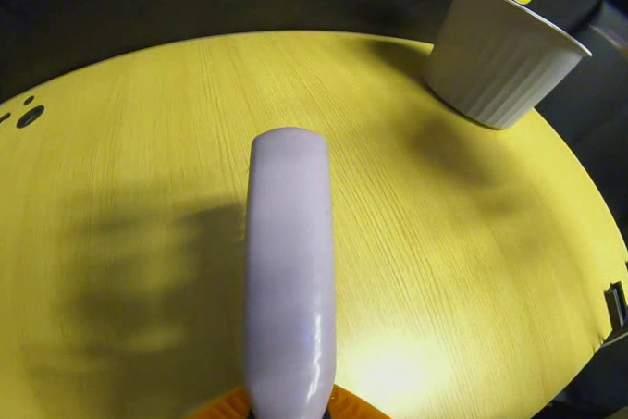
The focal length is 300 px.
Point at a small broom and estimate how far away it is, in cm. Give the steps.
Pixel: (289, 274)
Endpoints: (243, 353), (335, 353)
Size in the image = 335 - 243 = 92 px
Physical size: about 3.2 cm
Distance from the camera = focal length * physical size / size in the image = 300 * 3.2 / 92 = 10.4 cm
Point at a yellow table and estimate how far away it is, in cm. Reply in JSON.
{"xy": [82, 283], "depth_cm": 17.7}
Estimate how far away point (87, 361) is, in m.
0.16
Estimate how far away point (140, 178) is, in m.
0.21
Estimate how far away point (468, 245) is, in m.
0.21
